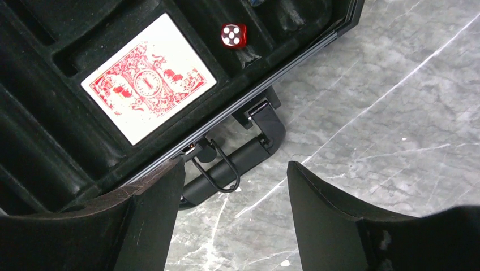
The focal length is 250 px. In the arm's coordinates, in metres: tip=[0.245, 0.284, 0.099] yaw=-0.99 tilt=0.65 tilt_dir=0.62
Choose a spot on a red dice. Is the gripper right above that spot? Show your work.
Red dice: pixel (234, 30)
Spot straight below the gripper: (241, 133)
Offset right in the picture ≈ -0.004 m
Offset up in the picture ≈ 0.087 m
Picture right, in the arm's axes = (cos(yaw), sin(yaw)) = (cos(-0.99), sin(-0.99)) = (0.549, -0.836)
Picture up, in the arm's axes = (-sin(yaw), cos(yaw)) = (0.836, 0.549)
Move = offset right · picture right + offset up · picture up = -0.004 · (0.549, -0.836) + 0.087 · (0.836, 0.549) = (0.071, 0.051) m
Target = tip + move = (0.245, 0.284) + (0.071, 0.051) = (0.316, 0.335) m
Length of the move = √(0.071² + 0.051²) = 0.087 m
Lined up (within 0.02 m)? 0.087 ≥ 0.02, so no
